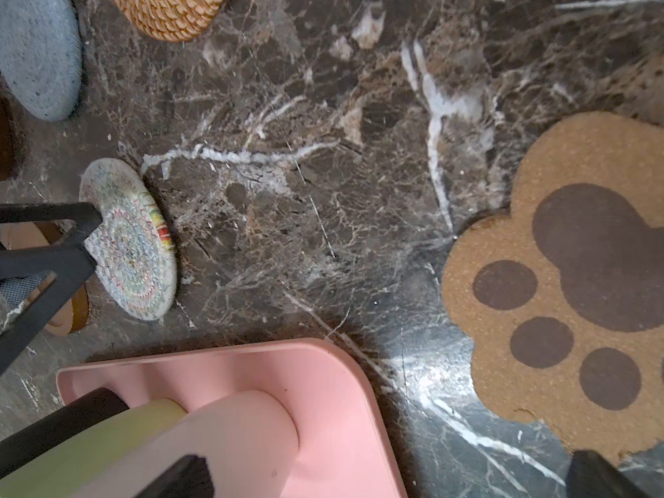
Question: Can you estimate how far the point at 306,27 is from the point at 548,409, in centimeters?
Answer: 18.4 cm.

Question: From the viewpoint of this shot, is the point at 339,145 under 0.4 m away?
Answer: Yes.

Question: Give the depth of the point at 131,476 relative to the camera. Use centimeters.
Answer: 18.6 cm.

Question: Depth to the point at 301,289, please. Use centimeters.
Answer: 21.0 cm.

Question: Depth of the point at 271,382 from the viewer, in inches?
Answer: 9.6 in.

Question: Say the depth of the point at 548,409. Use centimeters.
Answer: 14.1 cm.

